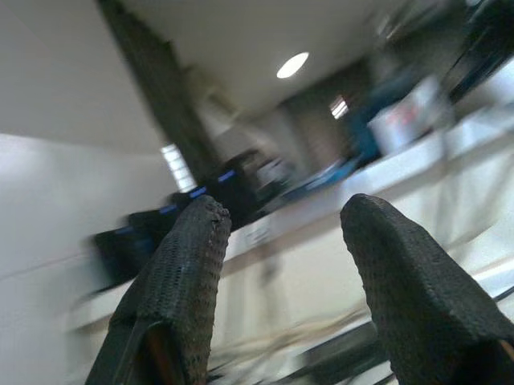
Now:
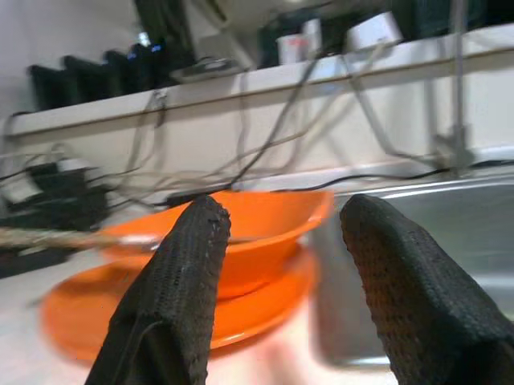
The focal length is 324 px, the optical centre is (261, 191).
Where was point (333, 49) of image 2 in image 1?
[465, 110]
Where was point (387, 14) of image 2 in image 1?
out of view
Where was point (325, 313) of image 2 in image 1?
out of view
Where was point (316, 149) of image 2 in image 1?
[483, 242]
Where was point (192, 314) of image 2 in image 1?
on the gripper
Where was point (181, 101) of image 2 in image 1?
[283, 231]
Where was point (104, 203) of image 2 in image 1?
out of view
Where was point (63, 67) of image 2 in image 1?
[127, 226]
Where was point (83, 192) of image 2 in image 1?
out of view
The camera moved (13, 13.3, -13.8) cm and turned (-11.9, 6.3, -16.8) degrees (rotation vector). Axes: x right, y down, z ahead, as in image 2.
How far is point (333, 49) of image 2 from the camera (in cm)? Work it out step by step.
In image 1: (465, 110)
Lens distortion: small
Corrected for the turn = (465, 110) rotated by (11.9, -6.3, 16.8) degrees = (452, 102)
Disparity in x = 452 - 333 = 119 px
Pixels from centre = 452 - 261 = 191 px
Depth = (focal length * move right - pixels from centre * move ahead) / disparity = (324 * 13 - 191 * (-13.8)) / 119 = (4212 - (-2635.8)) / 119 = 6847.8 / 119 = 57.5 cm
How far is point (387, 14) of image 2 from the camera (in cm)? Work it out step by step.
In image 1: out of view, so can't triangulate
Depth ~ 52.3 cm
